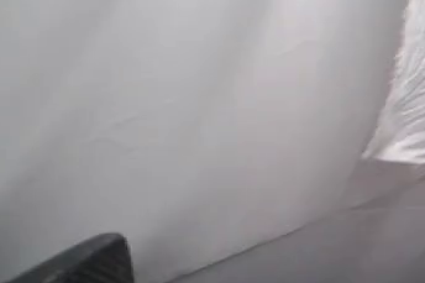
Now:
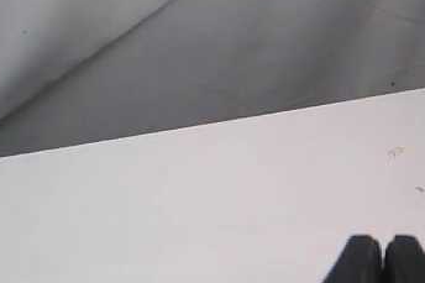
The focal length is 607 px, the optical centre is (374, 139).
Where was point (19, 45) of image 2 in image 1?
hidden
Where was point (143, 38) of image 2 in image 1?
[223, 273]
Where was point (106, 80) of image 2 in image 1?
out of view
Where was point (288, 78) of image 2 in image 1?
out of view
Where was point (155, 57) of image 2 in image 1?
out of view
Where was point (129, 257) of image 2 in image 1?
out of view
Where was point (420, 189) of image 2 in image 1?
out of view
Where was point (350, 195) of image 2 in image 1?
out of view
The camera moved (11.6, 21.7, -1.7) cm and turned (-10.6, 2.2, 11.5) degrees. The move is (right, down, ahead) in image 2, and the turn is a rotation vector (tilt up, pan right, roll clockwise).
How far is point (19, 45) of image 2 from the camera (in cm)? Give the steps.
In image 1: hidden, so can't triangulate
Estimated depth ≈ 87.2 cm
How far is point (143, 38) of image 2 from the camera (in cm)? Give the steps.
In image 1: (223, 273)
Lens distortion: small
With the camera's turn undone = (223, 273) rotated by (10.6, -2.2, -11.5) degrees = (221, 189)
Disparity in y = 189 - 38 = 151 px
Pixels from centre = 189 - 139 = 50 px
Depth = (focal length · move down - pixels from centre · move ahead) / disparity = (607 · 21.7 - 50 · (-1.7)) / 151 = (13171.9 - (-85)) / 151 = 13256.9 / 151 = 87.8 cm
